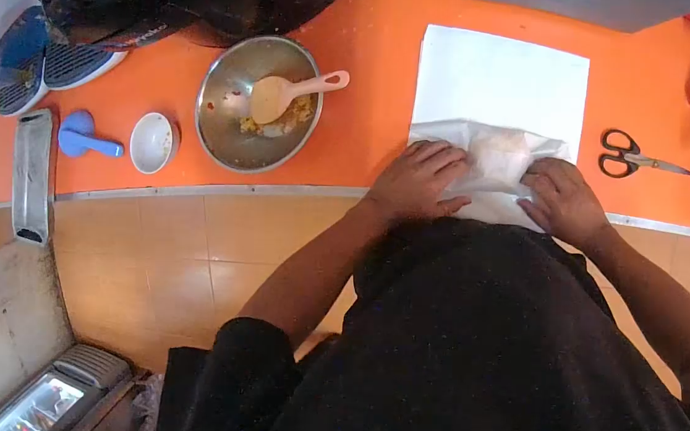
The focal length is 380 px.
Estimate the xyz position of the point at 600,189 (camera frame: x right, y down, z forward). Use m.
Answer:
(0.377, -0.053, 0.477)

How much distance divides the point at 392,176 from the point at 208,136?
27.9cm

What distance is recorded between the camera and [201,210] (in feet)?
5.016

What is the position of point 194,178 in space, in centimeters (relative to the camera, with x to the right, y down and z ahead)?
(-26.2, -7.0, 61.7)

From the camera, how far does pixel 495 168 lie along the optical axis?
466 mm

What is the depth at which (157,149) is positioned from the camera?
598 mm

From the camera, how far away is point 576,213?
0.426m

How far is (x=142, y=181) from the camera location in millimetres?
648

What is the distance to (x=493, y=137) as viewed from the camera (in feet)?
1.539

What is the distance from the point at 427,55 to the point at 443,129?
0.116 meters

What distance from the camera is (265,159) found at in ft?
1.817

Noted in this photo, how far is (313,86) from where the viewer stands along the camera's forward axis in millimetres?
482

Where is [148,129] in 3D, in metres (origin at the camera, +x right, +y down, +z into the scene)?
(-0.346, -0.159, 0.586)

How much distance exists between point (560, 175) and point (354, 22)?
374 mm

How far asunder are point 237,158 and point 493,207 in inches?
14.90

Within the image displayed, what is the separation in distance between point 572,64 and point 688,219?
32.6 centimetres

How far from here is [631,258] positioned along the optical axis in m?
0.375
